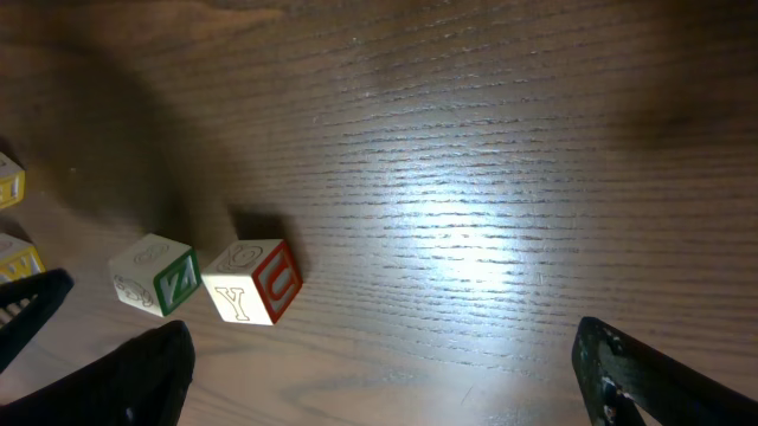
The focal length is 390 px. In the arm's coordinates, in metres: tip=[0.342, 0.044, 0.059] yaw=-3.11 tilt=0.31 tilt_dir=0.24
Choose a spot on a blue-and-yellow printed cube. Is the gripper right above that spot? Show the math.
Blue-and-yellow printed cube: pixel (19, 258)
Where the gripper would land: (430, 218)
Offset right in the picture ≈ -0.285 m
Offset up in the picture ≈ -0.079 m
Picture right, in the arm's axes = (cos(yaw), sin(yaw)) = (cos(-3.11), sin(-3.11)) = (-1.000, -0.032)
Picture up, in the arm's axes = (-sin(yaw), cos(yaw)) = (0.032, -1.000)
Move = offset right * picture right + offset up * picture up = -0.285 * (-1.000, -0.032) + (-0.079) * (0.032, -1.000) = (0.282, 0.088) m
Target = tip + move = (0.342, 0.044) + (0.282, 0.088) = (0.624, 0.132) m
Length of the move = sqrt(0.282^2 + 0.088^2) = 0.295 m
Lined up (within 0.02 m)? 0.295 >= 0.02, so no
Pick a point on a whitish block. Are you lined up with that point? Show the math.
Whitish block: pixel (251, 278)
Where the gripper would land: (430, 218)
Offset right in the picture ≈ -0.069 m
Offset up in the picture ≈ -0.027 m
Picture right, in the arm's axes = (cos(yaw), sin(yaw)) = (cos(-3.11), sin(-3.11)) = (-1.000, -0.032)
Picture up, in the arm's axes = (-sin(yaw), cos(yaw)) = (0.032, -1.000)
Move = offset right * picture right + offset up * picture up = -0.069 * (-1.000, -0.032) + (-0.027) * (0.032, -1.000) = (0.068, 0.029) m
Target = tip + move = (0.342, 0.044) + (0.068, 0.029) = (0.410, 0.073) m
Length of the move = sqrt(0.068^2 + 0.029^2) = 0.074 m
Lined up (within 0.02 m)? 0.074 >= 0.02, so no
